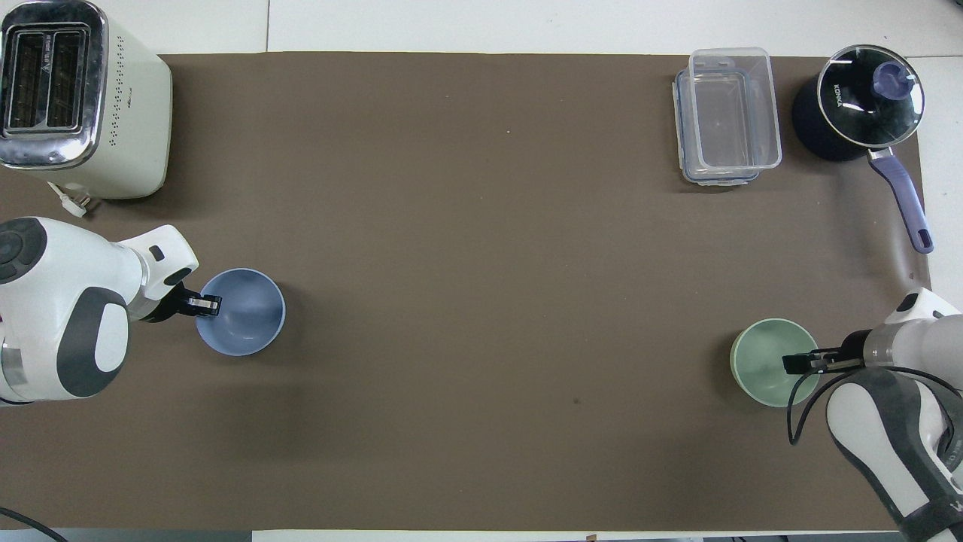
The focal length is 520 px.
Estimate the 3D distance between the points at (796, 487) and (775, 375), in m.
0.18
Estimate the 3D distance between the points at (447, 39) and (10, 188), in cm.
79.0
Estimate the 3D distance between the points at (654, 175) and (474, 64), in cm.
36.5
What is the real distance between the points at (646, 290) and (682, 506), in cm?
34.4
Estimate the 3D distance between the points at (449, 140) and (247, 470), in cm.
62.8
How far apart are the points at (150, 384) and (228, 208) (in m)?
0.31
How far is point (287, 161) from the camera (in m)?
0.88
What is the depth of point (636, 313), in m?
0.85
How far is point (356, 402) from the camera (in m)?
0.84
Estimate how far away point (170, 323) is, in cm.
84.8
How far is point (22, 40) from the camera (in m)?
0.73
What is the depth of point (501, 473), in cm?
81.8
